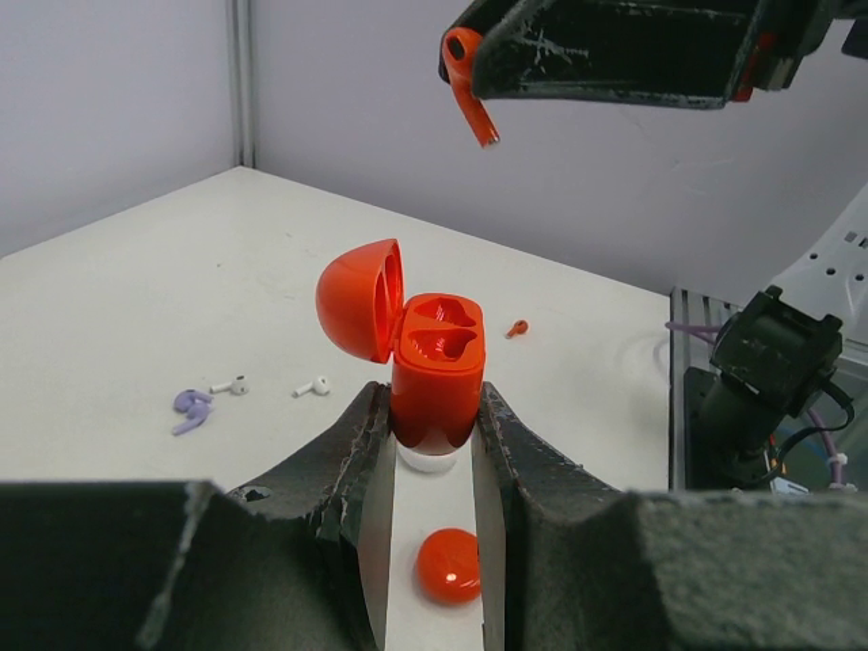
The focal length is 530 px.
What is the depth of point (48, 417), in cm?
40.2
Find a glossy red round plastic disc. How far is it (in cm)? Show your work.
Location: (448, 563)
Opposite edges: (445, 529), (450, 603)
Span in the image = sqrt((450 - 445)^2 + (603 - 529)^2) = 74 px
Actual span ≈ 4.6 cm
Distance from the camera = focal length * actual span / span in the image = 530 * 4.6 / 74 = 32.9 cm
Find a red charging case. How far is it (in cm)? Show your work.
Location: (436, 335)
Opposite edges: (354, 249), (472, 422)
Span in the image = sqrt((472 - 354)^2 + (422 - 249)^2) = 209 px
Actual span ≈ 4.8 cm
Distance from the camera = focal length * actual span / span in the image = 530 * 4.8 / 209 = 12.2 cm
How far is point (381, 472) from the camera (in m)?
0.107
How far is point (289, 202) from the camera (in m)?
0.785
